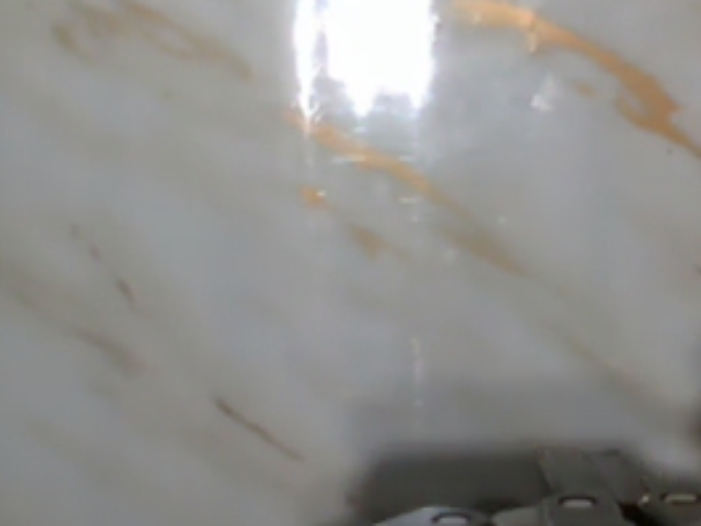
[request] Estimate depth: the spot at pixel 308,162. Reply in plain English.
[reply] Its depth is about 44.0 cm.
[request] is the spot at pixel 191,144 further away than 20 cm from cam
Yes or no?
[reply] Yes
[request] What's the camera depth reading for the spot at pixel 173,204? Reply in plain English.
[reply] The spot at pixel 173,204 sits about 44.2 cm away.
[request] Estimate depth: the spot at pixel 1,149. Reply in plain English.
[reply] 44.4 cm or so.
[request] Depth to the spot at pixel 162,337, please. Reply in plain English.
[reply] About 44.4 cm.
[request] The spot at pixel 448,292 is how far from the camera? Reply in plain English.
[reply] It's about 44.0 cm away.
